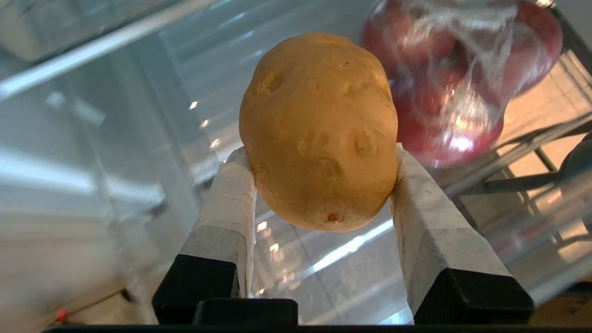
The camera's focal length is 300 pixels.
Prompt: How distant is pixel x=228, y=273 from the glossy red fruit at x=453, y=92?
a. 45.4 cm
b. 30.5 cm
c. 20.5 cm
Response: c. 20.5 cm

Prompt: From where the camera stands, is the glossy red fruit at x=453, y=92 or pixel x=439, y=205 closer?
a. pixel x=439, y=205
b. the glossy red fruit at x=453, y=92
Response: a. pixel x=439, y=205

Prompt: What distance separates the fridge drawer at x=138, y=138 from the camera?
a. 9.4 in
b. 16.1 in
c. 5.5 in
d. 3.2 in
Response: a. 9.4 in

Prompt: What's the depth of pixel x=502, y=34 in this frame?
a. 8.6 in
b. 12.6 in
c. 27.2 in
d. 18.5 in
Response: a. 8.6 in

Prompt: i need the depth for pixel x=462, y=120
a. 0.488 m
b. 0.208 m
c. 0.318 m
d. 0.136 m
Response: b. 0.208 m

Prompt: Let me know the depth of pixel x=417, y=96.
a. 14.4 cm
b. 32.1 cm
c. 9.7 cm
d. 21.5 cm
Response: d. 21.5 cm

